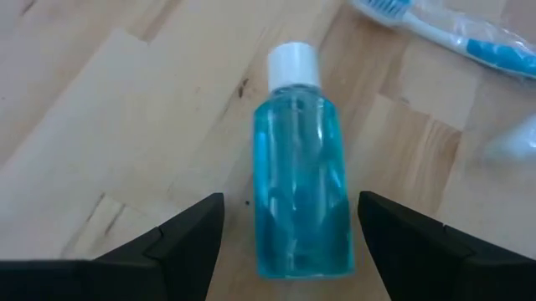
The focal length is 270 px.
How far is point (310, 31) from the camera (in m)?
0.137
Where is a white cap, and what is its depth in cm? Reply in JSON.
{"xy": [293, 61], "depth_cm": 10.9}
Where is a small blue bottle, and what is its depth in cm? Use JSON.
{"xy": [302, 206], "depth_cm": 9.4}
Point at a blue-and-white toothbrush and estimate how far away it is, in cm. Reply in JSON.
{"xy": [508, 58], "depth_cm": 13.0}
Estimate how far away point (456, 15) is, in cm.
14.3
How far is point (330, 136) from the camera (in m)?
0.101
